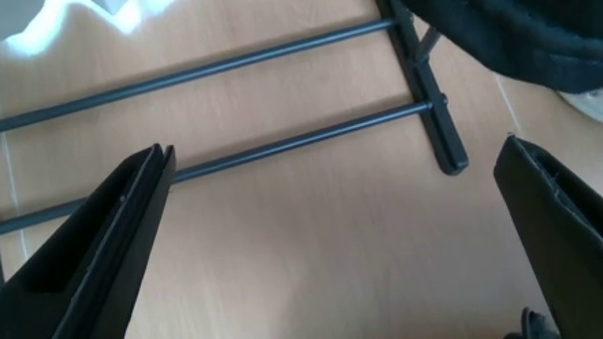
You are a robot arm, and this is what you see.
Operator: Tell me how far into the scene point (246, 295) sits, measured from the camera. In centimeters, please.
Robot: Somewhere near 70.2 cm.
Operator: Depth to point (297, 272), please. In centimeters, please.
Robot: Somewhere near 71.5 cm.
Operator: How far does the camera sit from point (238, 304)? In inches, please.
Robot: Point (238, 304) sits about 27.5 in away.
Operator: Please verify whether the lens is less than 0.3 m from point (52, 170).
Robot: No.
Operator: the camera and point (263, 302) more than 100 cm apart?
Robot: No.
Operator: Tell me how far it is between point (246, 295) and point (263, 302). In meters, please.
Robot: Straight line: 0.028 m.
